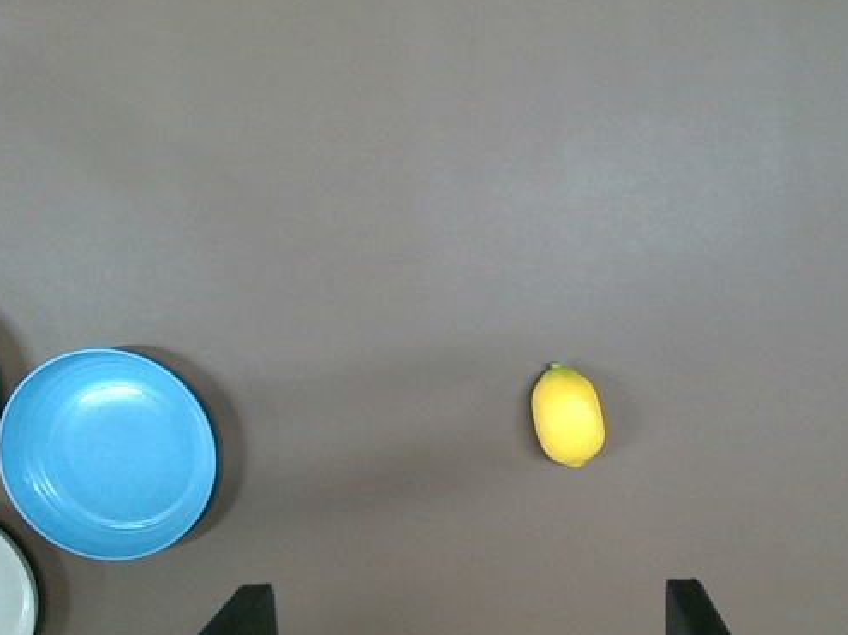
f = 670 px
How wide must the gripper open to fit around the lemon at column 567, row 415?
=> roughly 56 millimetres
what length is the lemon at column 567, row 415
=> roughly 91 millimetres
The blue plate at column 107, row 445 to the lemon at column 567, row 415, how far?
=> roughly 426 millimetres
